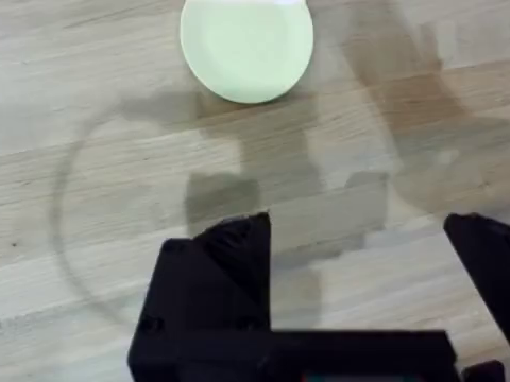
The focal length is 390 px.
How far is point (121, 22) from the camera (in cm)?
32.3
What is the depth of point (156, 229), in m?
0.35
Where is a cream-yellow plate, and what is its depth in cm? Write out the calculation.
Position in the image: (245, 48)
Endpoints: (182, 51), (311, 51)
Span in the image = 311 - 182 = 129 px
Actual span ~ 11.2 cm
Depth = focal length * actual span / span in the image = 390 * 11.2 / 129 = 33.9 cm
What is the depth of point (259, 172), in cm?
35.9
